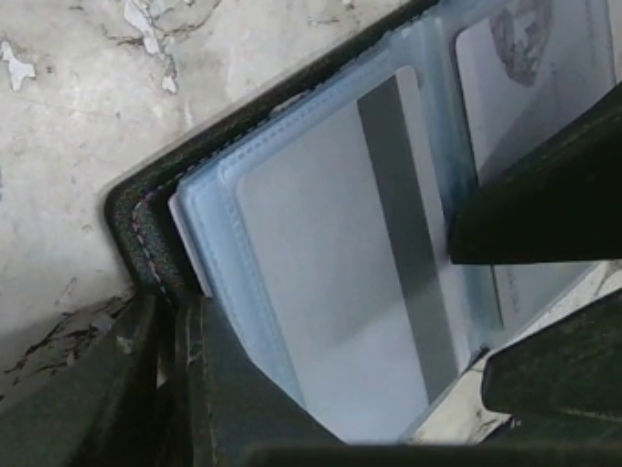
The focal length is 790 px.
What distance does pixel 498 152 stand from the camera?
0.650ft

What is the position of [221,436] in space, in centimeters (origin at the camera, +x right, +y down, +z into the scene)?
(-0.9, 2.1, 8.2)

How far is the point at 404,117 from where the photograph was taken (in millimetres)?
175

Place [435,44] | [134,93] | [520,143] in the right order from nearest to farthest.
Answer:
1. [134,93]
2. [435,44]
3. [520,143]

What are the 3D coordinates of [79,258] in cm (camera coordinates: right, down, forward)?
(-4.1, 0.4, 13.6)

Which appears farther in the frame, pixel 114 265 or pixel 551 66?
pixel 551 66

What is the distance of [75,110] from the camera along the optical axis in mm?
129

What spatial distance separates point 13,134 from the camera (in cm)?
12.3

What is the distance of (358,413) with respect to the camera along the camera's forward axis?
0.608 feet

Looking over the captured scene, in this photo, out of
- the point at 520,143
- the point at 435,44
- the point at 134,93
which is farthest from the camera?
the point at 520,143

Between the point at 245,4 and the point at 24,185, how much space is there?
0.06m

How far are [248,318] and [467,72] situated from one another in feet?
0.25

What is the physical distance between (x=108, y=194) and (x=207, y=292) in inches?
1.04

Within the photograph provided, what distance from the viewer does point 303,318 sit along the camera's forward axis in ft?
0.54

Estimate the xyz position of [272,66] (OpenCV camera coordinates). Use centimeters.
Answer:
(-0.8, -3.3, 15.7)

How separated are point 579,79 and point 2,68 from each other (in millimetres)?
151

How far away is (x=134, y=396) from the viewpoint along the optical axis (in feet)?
0.34

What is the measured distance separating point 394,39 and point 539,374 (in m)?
0.07

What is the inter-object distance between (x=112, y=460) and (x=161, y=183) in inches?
2.69

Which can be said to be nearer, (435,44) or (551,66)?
(435,44)

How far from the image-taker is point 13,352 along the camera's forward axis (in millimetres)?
132

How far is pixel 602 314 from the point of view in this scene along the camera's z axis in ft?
0.48

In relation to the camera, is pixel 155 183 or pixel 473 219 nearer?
pixel 155 183
